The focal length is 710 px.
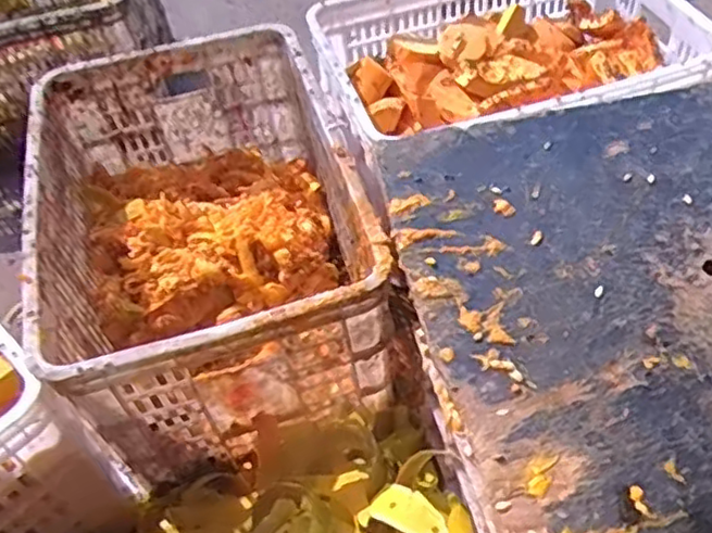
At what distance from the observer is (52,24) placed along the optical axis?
1.35 m

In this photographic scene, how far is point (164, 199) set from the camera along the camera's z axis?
107.4cm

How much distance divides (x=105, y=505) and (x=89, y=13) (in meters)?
0.91

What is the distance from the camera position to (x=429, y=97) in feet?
3.46

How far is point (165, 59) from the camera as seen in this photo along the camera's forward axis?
111.8 cm

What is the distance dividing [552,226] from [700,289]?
0.16 m

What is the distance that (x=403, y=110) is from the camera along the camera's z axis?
1.05 meters

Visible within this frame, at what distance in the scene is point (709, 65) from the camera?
94.2 cm

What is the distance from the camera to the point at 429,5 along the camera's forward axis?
1190mm

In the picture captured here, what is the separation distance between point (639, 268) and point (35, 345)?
610 millimetres

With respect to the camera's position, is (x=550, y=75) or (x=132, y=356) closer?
(x=132, y=356)

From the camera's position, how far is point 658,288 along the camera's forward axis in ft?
2.19

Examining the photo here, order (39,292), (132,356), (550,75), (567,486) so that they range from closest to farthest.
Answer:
(567,486) < (132,356) < (39,292) < (550,75)

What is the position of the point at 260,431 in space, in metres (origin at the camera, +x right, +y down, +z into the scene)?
(-0.115, 0.201, 0.871)

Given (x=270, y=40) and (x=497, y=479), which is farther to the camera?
(x=270, y=40)

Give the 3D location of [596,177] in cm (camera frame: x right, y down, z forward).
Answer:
(27.0, -10.0, 77.6)

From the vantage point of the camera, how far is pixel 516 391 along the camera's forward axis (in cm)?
61.5

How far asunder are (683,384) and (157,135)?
926 millimetres

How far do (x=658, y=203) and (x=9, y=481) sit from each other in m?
0.72

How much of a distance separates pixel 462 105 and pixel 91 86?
22.37 inches

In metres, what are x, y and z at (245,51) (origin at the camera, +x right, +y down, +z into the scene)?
(-0.172, -0.338, 1.124)

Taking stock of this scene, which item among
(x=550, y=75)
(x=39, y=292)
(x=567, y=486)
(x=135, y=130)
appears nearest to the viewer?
(x=567, y=486)

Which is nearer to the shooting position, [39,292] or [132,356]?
[132,356]
